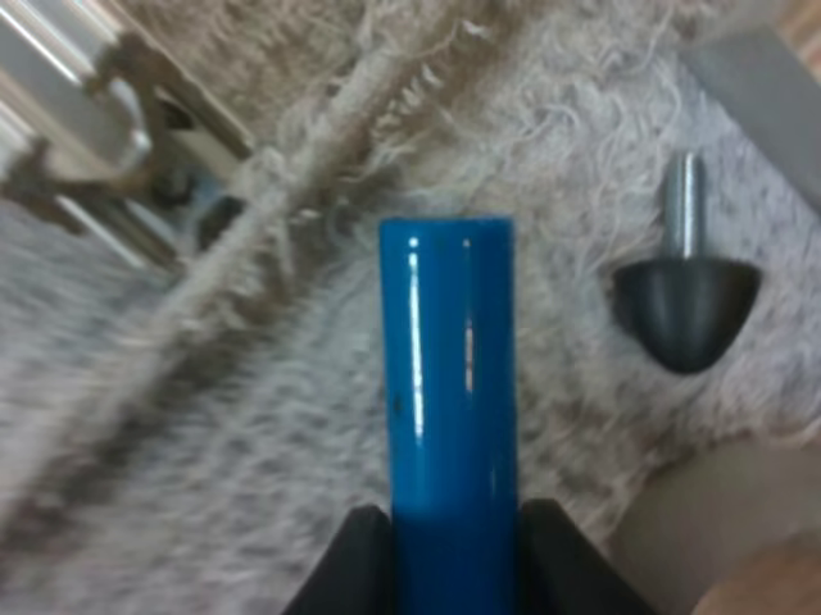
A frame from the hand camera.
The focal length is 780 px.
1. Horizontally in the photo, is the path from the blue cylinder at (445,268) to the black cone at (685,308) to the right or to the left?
right
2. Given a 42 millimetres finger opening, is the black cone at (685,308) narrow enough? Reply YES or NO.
YES
